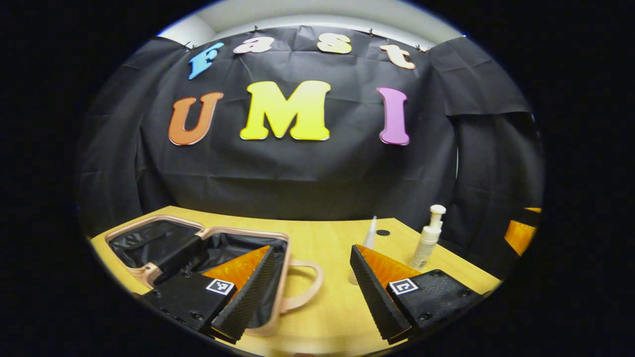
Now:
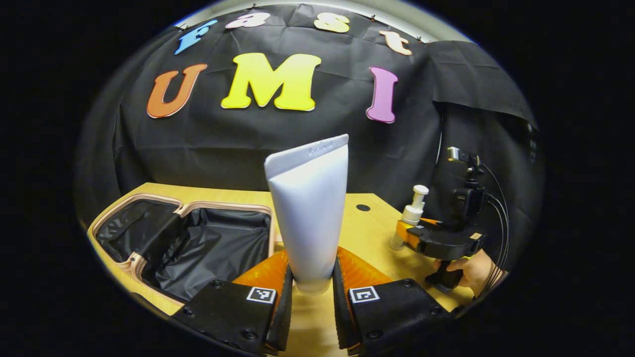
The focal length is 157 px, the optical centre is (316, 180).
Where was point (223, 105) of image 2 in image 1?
[242, 136]
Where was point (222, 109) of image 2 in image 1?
[242, 141]
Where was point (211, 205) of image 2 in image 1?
[231, 230]
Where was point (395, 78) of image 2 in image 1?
[403, 96]
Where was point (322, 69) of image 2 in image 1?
[333, 95]
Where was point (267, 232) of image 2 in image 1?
[283, 257]
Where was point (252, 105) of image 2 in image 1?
[270, 136]
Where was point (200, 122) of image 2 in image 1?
[222, 152]
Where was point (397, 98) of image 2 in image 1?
[408, 117]
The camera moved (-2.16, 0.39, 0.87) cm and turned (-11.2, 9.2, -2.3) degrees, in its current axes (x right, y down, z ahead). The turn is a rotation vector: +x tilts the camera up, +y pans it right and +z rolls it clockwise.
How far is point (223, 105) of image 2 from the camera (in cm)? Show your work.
Match in image 1: (242, 136)
Lens distortion: too large to triangulate
Estimated depth ≈ 42.5 cm
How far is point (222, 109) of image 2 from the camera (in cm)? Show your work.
Match in image 1: (242, 141)
Lens distortion: too large to triangulate
Estimated depth ≈ 43.1 cm
